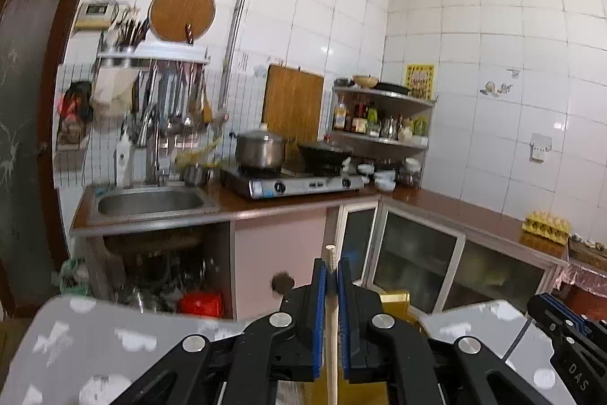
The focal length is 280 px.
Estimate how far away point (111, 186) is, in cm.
101.8
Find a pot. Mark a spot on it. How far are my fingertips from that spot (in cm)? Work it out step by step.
Where the fingertips would meet: pixel (330, 271), depth: about 13.1 cm
Pot: pixel (259, 148), depth: about 121.5 cm
Ahead = object depth - fingertip depth = 121.5 - 13.1 = 108.4 cm
Right of the fingertips: about -32.1 cm
Down from the fingertips: about -26.1 cm
Total distance = sqrt(ahead^2 + right^2 + down^2) = sqrt(108.4^2 + (-32.1)^2 + (-26.1)^2) = 116.0 cm
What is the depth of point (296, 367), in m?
0.063
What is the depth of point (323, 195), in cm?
138.1
